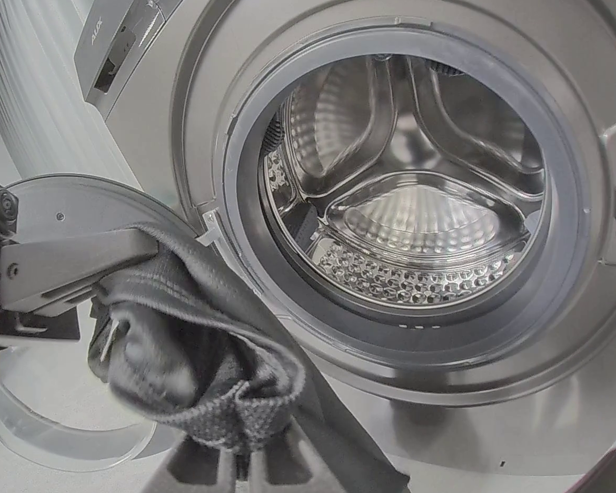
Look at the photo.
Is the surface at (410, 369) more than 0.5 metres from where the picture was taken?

No

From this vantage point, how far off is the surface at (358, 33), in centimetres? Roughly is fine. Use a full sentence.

The camera sees the surface at (358, 33) at a depth of 15 centimetres.

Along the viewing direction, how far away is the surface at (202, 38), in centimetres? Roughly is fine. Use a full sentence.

Seen from the camera, the surface at (202, 38) lies at a depth of 19 centimetres.

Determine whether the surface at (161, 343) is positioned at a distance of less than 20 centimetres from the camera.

Yes

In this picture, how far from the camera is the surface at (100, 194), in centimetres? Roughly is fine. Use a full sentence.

The surface at (100, 194) is at a depth of 25 centimetres.

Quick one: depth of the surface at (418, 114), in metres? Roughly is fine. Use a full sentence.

Looking through the camera, the surface at (418, 114) is about 0.42 metres away.

